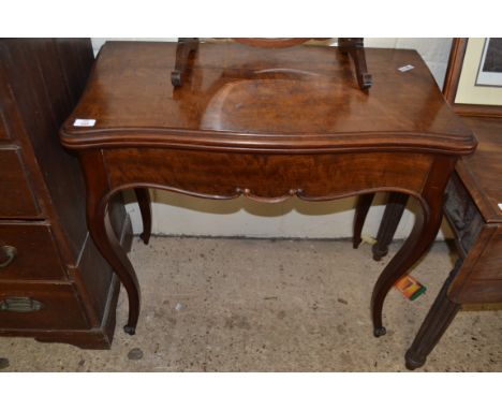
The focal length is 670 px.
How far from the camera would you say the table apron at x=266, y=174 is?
Estimated at 151 cm.
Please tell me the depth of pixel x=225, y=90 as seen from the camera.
It's roughly 156 cm from the lens.
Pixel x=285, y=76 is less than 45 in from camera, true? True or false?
False
